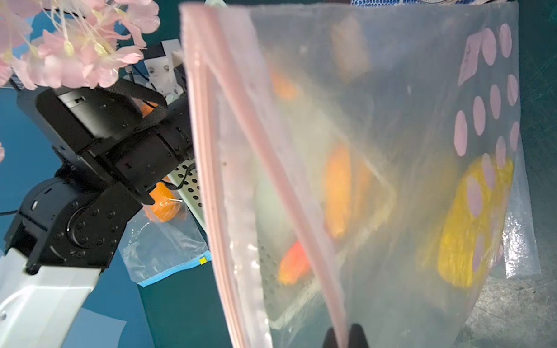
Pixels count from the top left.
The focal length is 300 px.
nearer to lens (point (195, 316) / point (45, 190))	Point (45, 190)
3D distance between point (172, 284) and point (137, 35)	55.8 cm
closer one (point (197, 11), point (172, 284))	Point (197, 11)
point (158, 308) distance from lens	75.8 cm
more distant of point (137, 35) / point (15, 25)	Point (137, 35)
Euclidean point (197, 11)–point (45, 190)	28.6 cm
